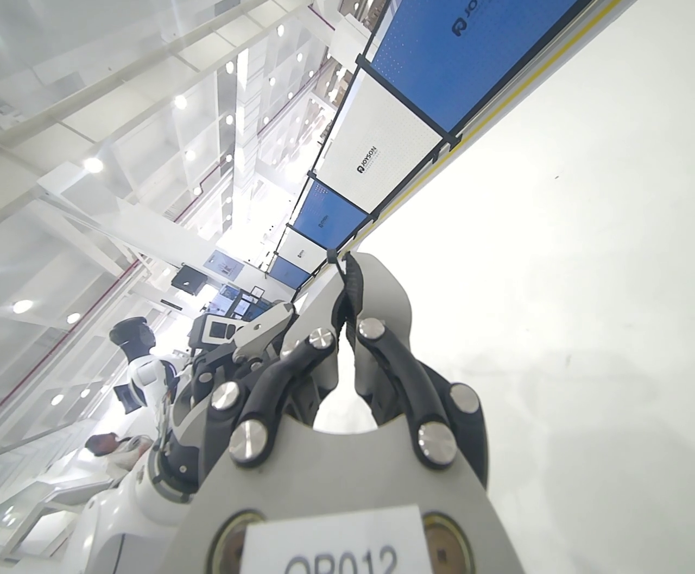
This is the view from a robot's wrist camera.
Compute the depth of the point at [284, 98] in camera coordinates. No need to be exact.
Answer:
It's 5.2m away.
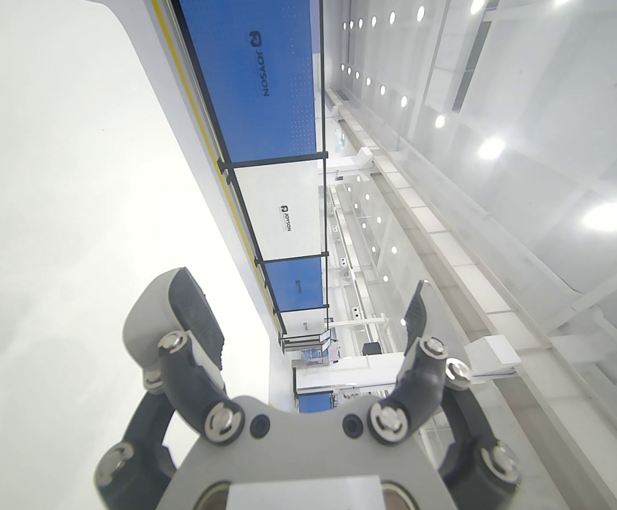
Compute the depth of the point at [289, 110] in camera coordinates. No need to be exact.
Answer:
It's 1.6m away.
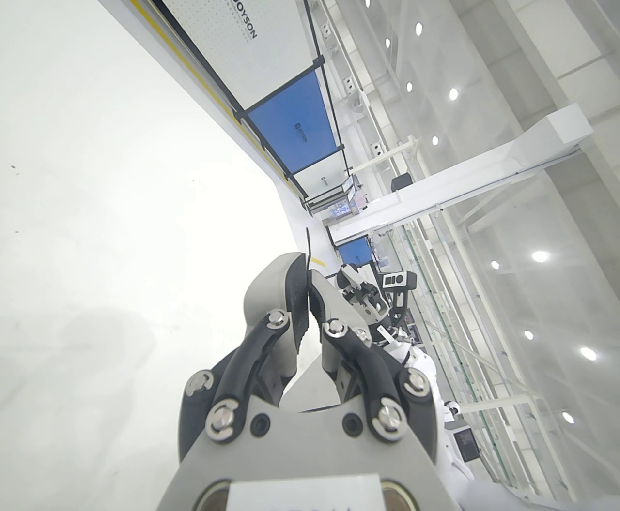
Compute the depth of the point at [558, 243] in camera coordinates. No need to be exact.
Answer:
It's 2.8m away.
